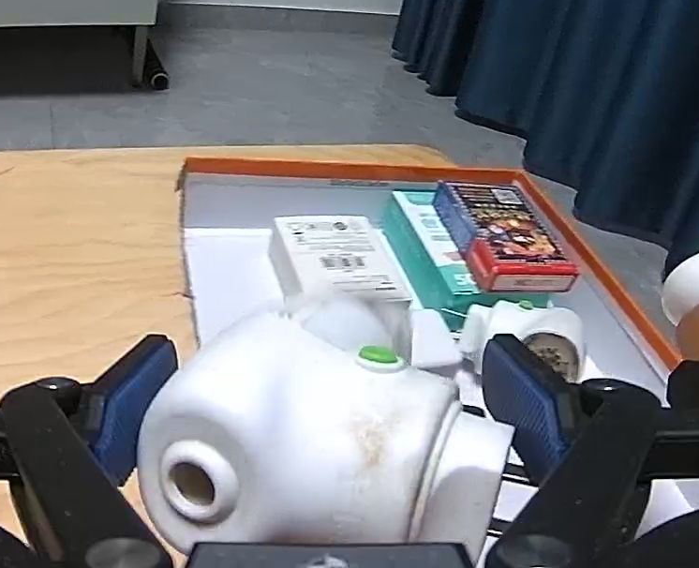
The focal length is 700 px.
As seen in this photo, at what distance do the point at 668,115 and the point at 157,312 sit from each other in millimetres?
1112

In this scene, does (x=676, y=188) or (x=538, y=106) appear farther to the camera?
(x=538, y=106)

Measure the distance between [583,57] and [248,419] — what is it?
4.482 feet

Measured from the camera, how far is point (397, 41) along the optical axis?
5.941 feet

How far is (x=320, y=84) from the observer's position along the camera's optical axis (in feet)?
5.289

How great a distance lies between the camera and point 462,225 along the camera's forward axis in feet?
1.302

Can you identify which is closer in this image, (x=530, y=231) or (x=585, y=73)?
(x=530, y=231)

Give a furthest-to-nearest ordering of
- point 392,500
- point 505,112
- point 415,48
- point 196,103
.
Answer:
point 415,48 > point 505,112 > point 196,103 > point 392,500

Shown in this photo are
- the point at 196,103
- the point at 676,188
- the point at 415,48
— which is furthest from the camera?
the point at 415,48

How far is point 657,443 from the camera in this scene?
95mm

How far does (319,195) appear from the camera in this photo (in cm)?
42.8

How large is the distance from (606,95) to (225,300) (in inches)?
44.42

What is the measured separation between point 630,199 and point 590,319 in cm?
98.8

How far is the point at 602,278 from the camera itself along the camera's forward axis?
15.42 inches

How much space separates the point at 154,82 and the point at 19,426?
1.431 meters

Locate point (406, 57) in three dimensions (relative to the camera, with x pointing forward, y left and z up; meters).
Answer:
(1.796, -0.154, 0.601)

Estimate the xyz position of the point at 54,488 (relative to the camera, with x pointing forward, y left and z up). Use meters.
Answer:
(0.074, 0.034, -0.025)

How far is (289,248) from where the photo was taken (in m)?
0.378

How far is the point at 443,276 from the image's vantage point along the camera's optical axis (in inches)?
14.98

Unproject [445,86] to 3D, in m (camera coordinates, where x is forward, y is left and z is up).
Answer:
(1.693, -0.243, 0.490)

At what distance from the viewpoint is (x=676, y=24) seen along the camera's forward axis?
1070 mm

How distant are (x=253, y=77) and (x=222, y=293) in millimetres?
1282

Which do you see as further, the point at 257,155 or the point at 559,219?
the point at 257,155
